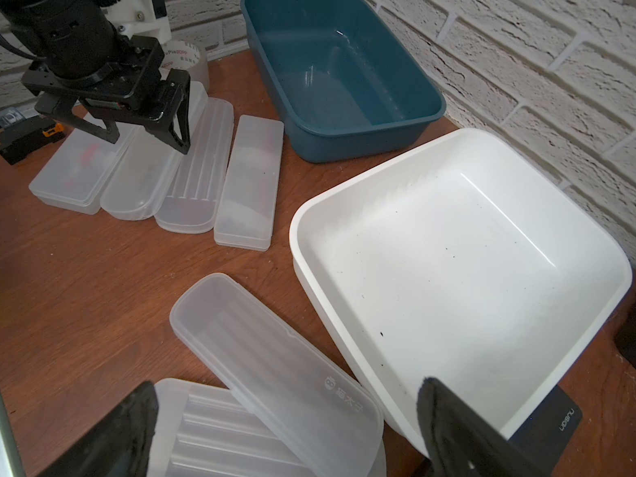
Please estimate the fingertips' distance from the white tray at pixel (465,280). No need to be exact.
I estimate 33 centimeters.
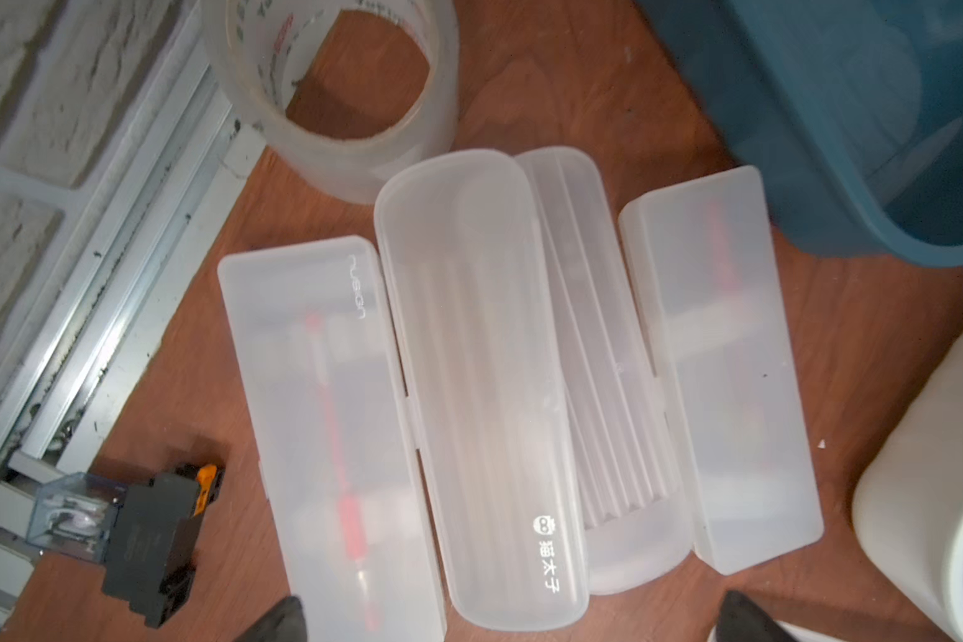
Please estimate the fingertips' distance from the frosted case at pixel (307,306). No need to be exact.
I estimate 16 centimeters.
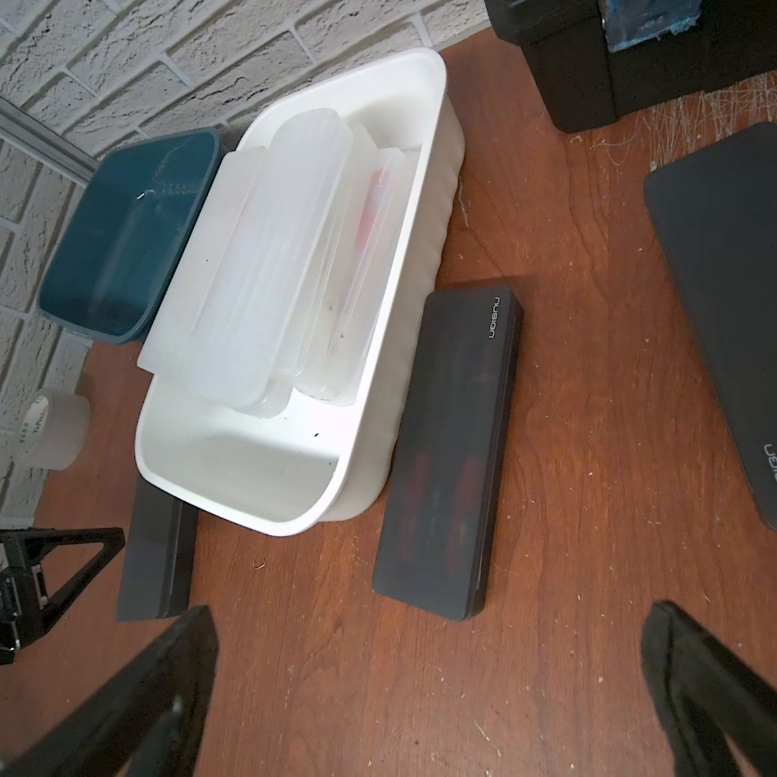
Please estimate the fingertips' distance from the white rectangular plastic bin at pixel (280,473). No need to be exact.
I estimate 30 centimeters.
